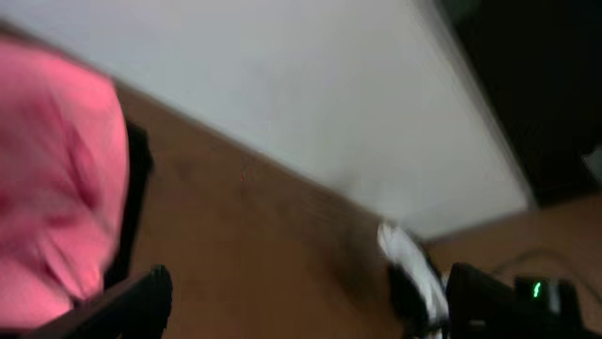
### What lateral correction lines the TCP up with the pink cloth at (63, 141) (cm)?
19.7cm to the left or so.

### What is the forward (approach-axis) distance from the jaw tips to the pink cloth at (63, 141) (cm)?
16.1cm forward.

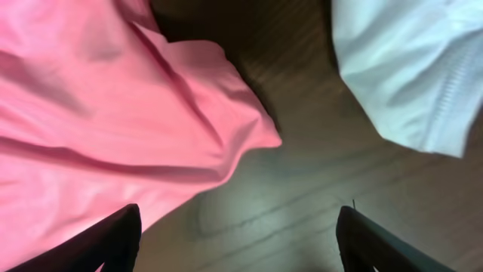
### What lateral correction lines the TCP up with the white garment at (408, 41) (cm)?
10.3cm to the right or so.

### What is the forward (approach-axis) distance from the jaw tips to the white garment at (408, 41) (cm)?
8.7cm forward.

